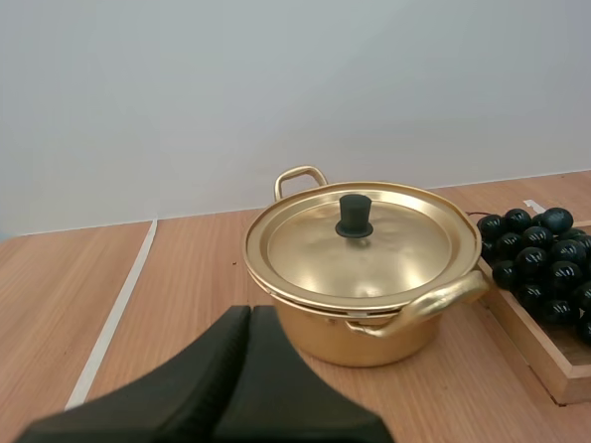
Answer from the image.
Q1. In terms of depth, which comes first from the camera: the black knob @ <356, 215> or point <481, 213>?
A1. the black knob @ <356, 215>

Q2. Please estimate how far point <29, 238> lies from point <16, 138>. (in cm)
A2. about 13.0 centimetres

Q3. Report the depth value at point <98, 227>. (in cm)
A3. about 49.1 centimetres

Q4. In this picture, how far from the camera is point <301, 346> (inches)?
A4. about 11.0 inches

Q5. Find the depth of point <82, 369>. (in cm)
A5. about 29.3 centimetres

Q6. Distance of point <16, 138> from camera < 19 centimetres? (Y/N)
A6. N

